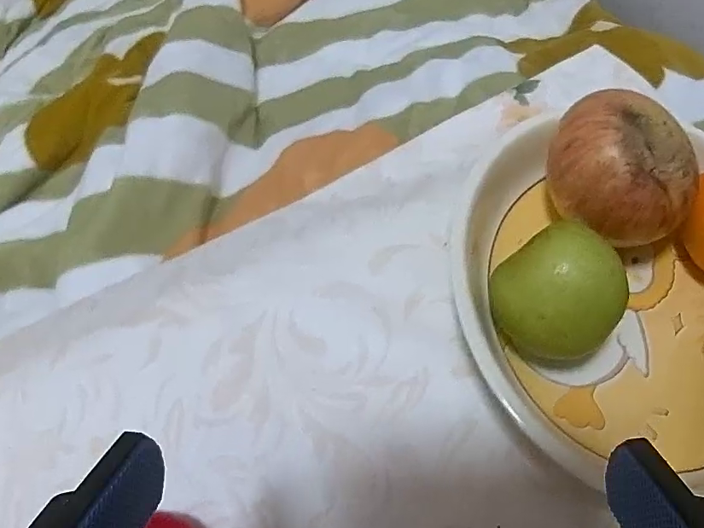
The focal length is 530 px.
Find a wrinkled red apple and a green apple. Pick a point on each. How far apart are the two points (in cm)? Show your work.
Wrinkled red apple: pixel (622, 168), depth ≈ 18.5 cm
Green apple: pixel (558, 292), depth ≈ 17.4 cm
Difference in the image plane ≈ 5.8 cm
Depth difference = 18.5 - 17.4 = 1.1 cm
Total distance = √(difference in the image plane² + depth difference²) = √(5.8² + 1.1²) = 5.9 cm
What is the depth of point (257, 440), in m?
0.20
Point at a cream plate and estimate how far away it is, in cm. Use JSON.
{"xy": [477, 245], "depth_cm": 21.6}
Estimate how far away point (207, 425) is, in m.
0.20
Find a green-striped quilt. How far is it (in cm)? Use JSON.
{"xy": [93, 108], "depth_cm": 49.7}
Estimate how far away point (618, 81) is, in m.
0.29
